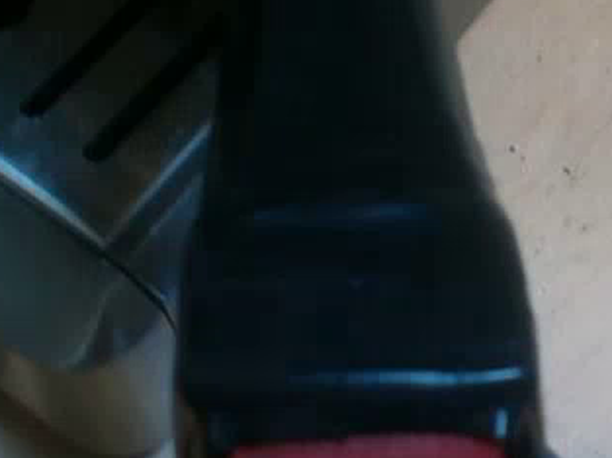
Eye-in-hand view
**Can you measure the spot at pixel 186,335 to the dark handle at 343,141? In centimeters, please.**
2.3 cm.

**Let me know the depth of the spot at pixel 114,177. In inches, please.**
8.9 in.

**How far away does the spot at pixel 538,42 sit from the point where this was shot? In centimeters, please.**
32.0 cm.

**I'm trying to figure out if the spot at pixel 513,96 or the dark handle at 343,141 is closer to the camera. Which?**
The dark handle at 343,141.

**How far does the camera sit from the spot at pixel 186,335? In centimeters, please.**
8.9 cm.

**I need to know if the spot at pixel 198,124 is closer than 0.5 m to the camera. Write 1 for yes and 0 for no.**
1

